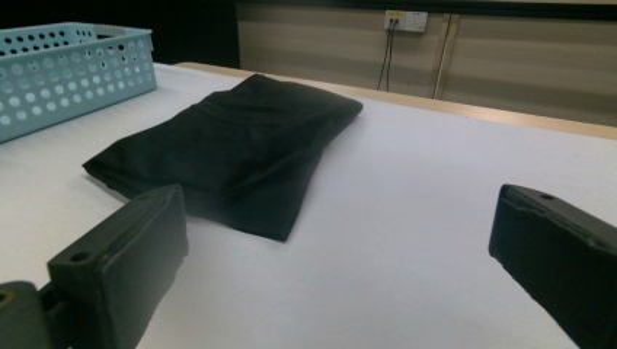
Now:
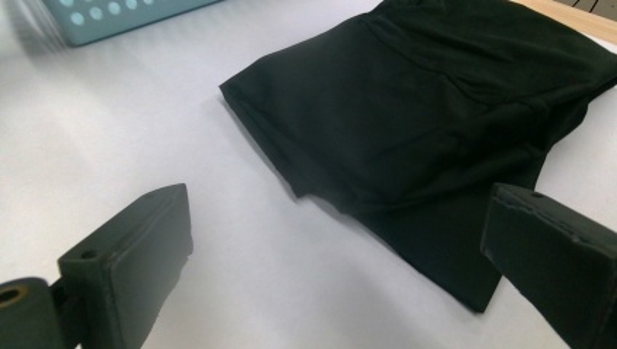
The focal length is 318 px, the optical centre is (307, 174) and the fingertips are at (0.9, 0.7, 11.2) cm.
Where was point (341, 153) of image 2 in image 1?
[180, 177]
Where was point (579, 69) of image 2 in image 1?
[324, 105]
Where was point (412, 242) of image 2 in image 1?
[237, 215]
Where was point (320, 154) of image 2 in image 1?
[166, 182]
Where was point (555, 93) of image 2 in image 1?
[307, 117]
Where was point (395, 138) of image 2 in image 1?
[217, 161]
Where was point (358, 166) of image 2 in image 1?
[191, 180]
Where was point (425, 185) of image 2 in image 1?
[239, 180]
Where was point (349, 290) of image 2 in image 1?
[198, 255]
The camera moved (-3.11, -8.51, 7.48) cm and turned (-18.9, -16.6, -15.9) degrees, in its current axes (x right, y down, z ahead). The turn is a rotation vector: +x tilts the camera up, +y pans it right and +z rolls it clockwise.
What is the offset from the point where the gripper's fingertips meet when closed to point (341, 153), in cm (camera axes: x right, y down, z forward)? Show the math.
Same point in image 1: (180, 177)
Lens distortion: small
Corrected for the turn = (180, 177) rotated by (18.9, 16.6, 15.9) degrees = (292, 50)
Shift in y = 50 − 153 = -103 px
Pixels from centre = 50 − 174 = -124 px
Depth = (focal length × move down − pixels from centre × move ahead) / shift = (318 × (-8.51) − (-124) × 7.48) / (-103) = (-2706.18 − (-927.52)) / (-103) = -1778.66 / (-103) = 17.3 cm
Right of the camera = (x − centre x) × depth / focal length = (341 − 307) × 17.3 / 318 = 1.8 cm
Down from the camera = (y − centre y) × depth / focal length = (153 − 174) × 17.3 / 318 = -1.1 cm
Offset = (right, down, depth) − fingertips = (1.8, -1.1, 17.3) − (0.9, 0.7, 11.2) = (0.9, -1.8, 6.1) cm
Would closing now pinch that exact spot? no
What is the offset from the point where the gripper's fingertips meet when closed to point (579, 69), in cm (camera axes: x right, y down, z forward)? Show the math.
Same point in image 1: (324, 105)
Lens distortion: small
Corrected for the turn = (324, 105) rotated by (18.9, 16.6, 15.9) degrees = (470, -4)
Shift in x = 470 − 579 = -109 px
Pixels from centre = 470 − 307 = 163 px
Depth = (focal length × move right − pixels from centre × move ahead) / shift = (318 × (-3.11) − 163 × 7.48) / (-109) = (-988.98 − 1219.24) / (-109) = -2208.22 / (-109) = 20.3 cm
Right of the camera ≈ 17.6 cm
Down from the camera ≈ -6.8 cm
Offset = (right, down, depth) − fingertips = (17.6, -6.8, 20.3) − (0.9, 0.7, 11.2) = (16.7, -7.5, 9.1) cm
Would closing now pinch that exact spot? no
